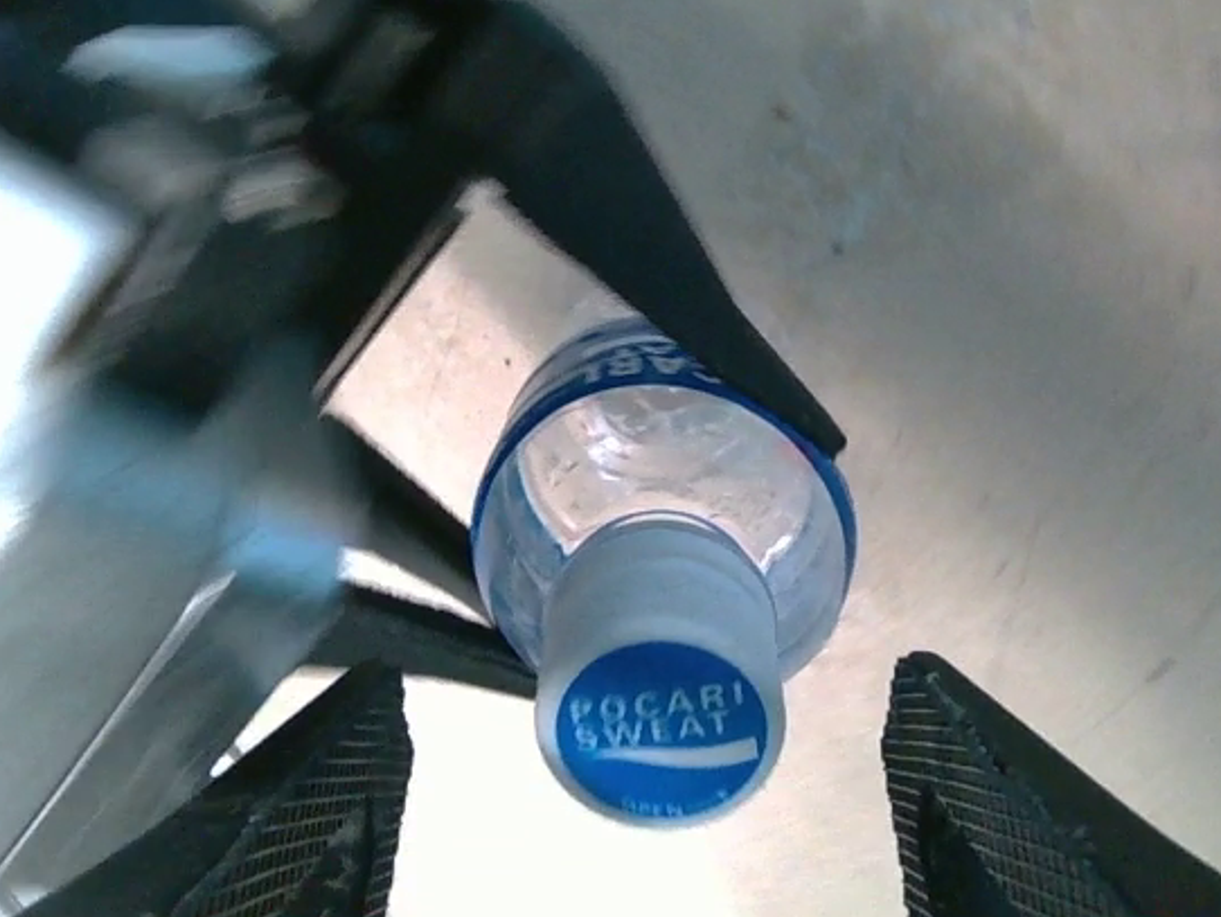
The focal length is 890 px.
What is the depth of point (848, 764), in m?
0.259
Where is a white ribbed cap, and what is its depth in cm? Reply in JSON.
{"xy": [661, 688], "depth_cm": 10.4}
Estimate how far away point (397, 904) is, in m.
0.269
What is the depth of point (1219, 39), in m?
0.266
